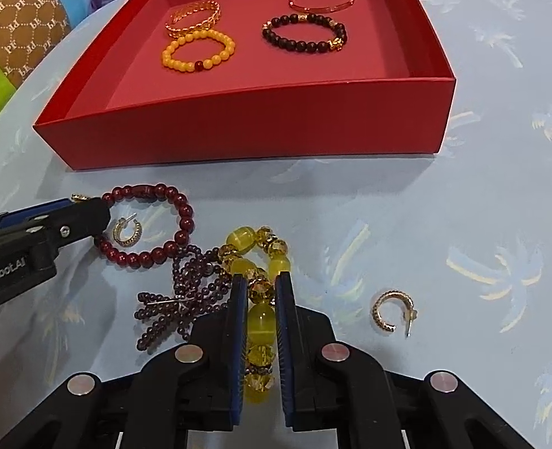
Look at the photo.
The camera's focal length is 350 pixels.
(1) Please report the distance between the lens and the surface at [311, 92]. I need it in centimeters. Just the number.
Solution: 14.3
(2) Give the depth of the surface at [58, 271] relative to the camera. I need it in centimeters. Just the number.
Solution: 18.5
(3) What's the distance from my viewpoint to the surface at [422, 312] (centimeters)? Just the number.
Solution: 13.8
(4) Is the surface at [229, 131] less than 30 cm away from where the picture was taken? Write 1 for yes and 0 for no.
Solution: 1
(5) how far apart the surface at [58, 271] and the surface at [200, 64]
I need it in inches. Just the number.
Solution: 7.1
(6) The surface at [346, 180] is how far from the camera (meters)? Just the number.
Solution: 0.177
